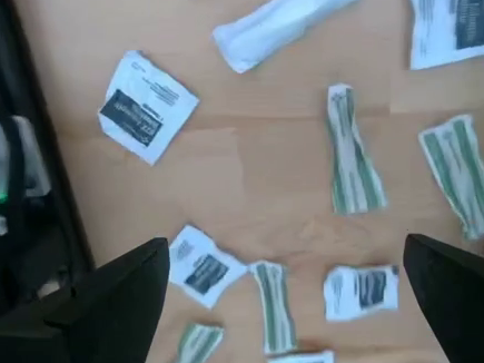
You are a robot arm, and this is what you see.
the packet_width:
2 inches
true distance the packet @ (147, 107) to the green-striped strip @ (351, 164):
5 inches
